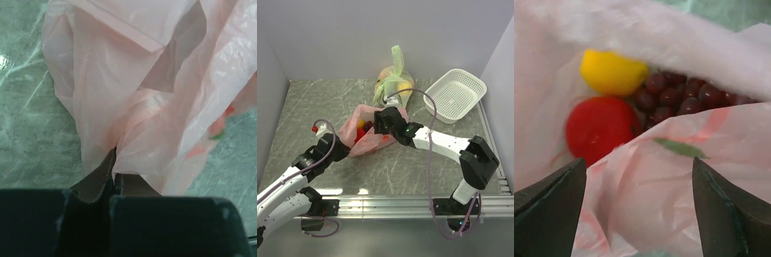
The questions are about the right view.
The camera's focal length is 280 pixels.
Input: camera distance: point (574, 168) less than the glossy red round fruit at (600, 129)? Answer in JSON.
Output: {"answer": true}
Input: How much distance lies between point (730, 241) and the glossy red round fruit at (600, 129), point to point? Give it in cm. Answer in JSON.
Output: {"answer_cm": 19}
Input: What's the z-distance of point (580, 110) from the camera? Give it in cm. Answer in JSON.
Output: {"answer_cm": 26}
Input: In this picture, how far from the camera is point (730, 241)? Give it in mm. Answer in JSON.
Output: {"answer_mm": 81}
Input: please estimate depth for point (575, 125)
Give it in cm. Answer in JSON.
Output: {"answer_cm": 26}
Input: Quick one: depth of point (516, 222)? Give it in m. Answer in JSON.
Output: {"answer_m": 0.07}
